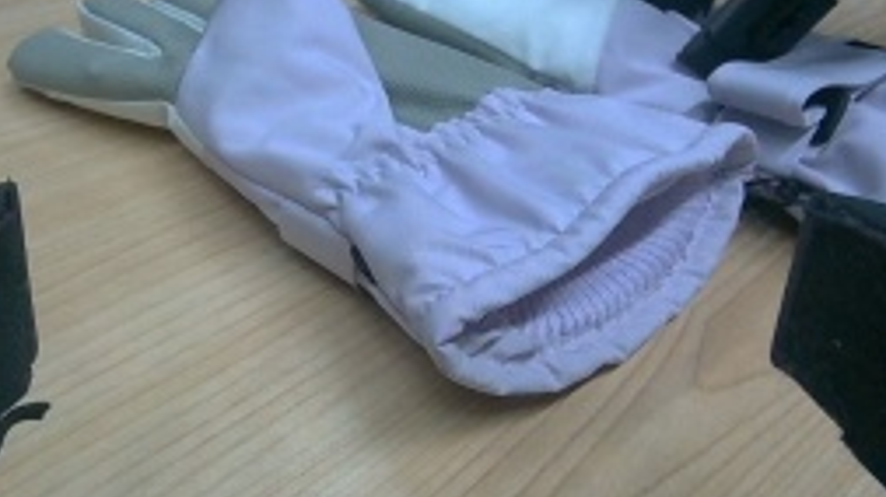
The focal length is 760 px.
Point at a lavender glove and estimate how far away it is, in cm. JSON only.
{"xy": [527, 225], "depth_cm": 16.8}
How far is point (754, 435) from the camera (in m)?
0.157
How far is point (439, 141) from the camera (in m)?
0.197
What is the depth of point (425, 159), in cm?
19.2
